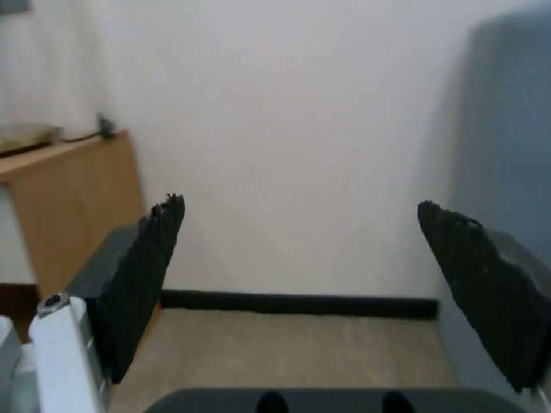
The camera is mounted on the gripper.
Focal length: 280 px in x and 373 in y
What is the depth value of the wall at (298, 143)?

Roughly 72.2 cm.

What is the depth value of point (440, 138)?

Roughly 66.6 cm.

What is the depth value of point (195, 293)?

Roughly 89.6 cm.

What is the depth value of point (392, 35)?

Roughly 62.0 cm.

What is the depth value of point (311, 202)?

Roughly 76.2 cm.

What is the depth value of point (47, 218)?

Roughly 53.5 cm.

